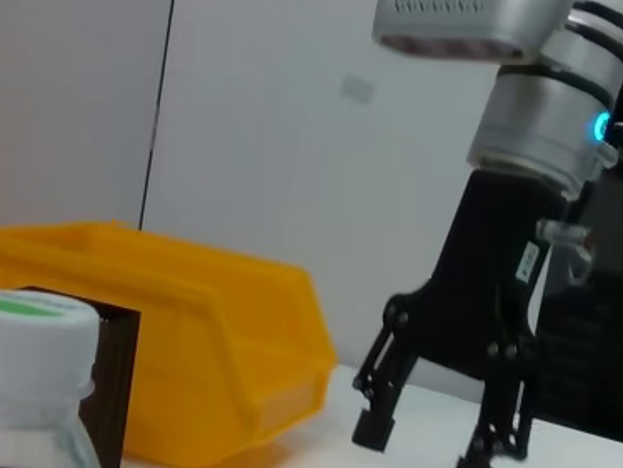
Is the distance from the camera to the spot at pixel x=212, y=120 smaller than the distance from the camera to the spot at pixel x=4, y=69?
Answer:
no
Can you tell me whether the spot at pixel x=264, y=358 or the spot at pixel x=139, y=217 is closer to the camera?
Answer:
the spot at pixel x=264, y=358
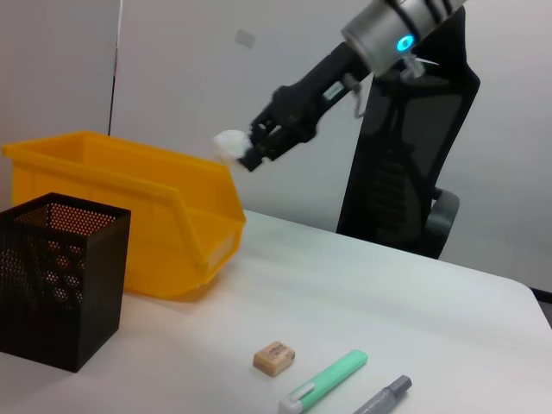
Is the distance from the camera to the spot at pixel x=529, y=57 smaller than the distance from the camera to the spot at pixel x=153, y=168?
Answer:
no
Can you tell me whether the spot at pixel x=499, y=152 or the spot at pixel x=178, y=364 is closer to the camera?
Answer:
the spot at pixel x=178, y=364
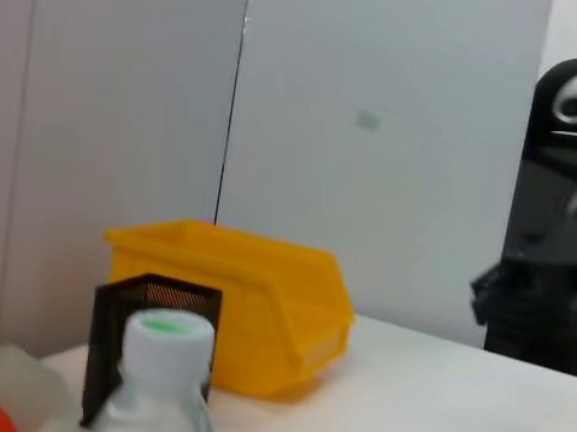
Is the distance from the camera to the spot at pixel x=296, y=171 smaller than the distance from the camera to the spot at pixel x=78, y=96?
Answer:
no
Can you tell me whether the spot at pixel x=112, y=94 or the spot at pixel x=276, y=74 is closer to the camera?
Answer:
the spot at pixel x=112, y=94
